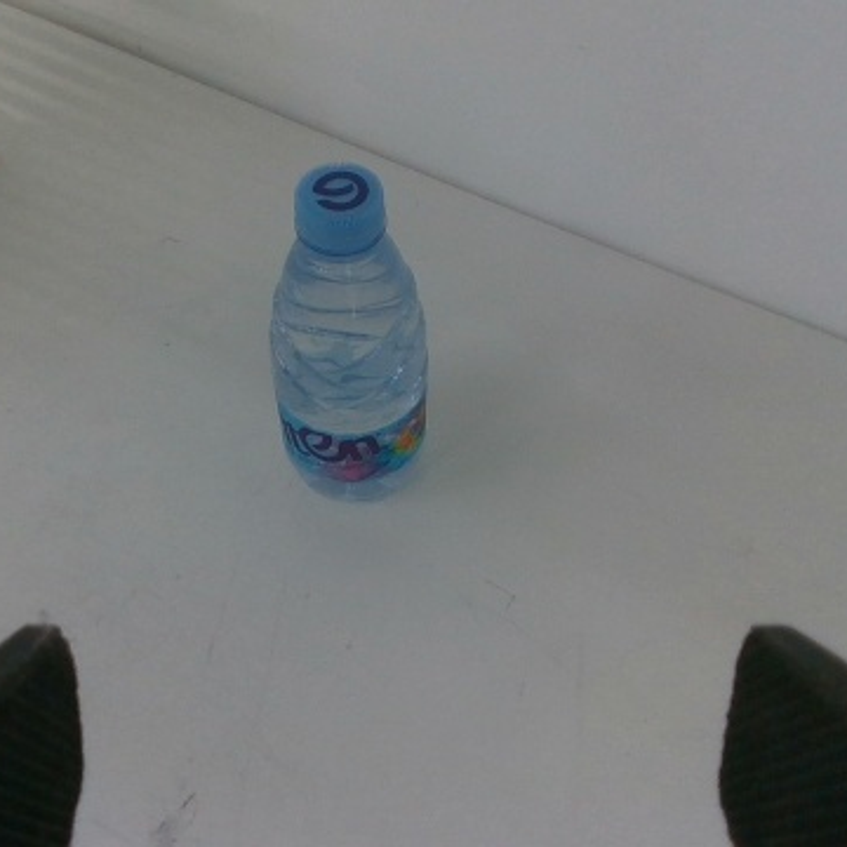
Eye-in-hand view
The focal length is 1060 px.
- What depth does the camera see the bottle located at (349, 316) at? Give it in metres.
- 0.388 metres.
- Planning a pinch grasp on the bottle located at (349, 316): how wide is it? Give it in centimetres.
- 5.9 centimetres.
